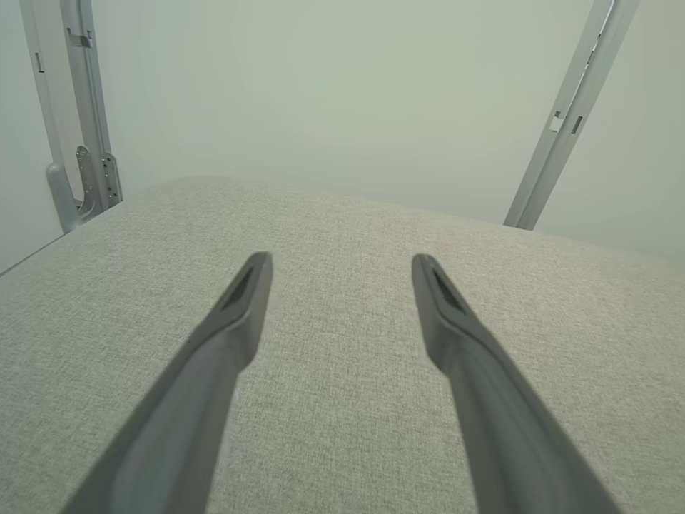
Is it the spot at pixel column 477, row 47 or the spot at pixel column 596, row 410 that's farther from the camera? The spot at pixel column 477, row 47.
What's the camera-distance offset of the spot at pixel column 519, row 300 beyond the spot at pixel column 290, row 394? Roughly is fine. About 11 cm.
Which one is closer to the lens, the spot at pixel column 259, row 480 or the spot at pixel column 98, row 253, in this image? Looks like the spot at pixel column 259, row 480.
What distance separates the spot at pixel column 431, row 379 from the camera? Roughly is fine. Maybe 24 cm.
